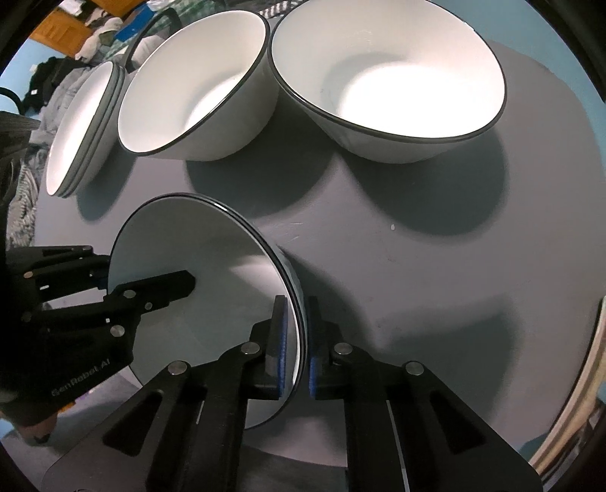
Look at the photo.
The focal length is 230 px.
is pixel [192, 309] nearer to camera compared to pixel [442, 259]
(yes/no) no
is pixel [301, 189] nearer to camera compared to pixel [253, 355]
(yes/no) no
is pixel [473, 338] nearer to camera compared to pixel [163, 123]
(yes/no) yes
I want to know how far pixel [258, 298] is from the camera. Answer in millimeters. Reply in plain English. That's 136 mm.
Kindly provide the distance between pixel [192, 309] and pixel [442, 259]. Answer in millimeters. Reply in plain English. 166 mm
